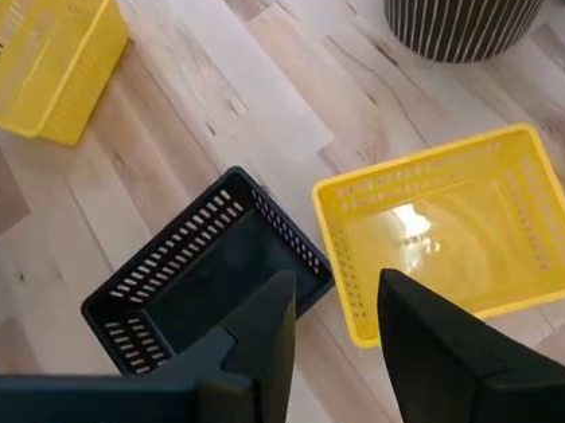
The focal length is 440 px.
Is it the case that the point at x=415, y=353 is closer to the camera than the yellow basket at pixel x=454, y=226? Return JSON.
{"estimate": true}

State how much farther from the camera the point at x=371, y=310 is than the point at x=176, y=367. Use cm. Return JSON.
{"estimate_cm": 26.2}

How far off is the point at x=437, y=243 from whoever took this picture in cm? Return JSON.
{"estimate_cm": 32.9}

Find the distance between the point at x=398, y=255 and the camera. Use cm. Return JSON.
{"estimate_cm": 33.3}

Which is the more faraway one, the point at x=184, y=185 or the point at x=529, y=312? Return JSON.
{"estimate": "point at x=184, y=185"}

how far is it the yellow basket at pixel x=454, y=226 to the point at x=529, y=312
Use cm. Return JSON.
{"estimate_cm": 8.0}

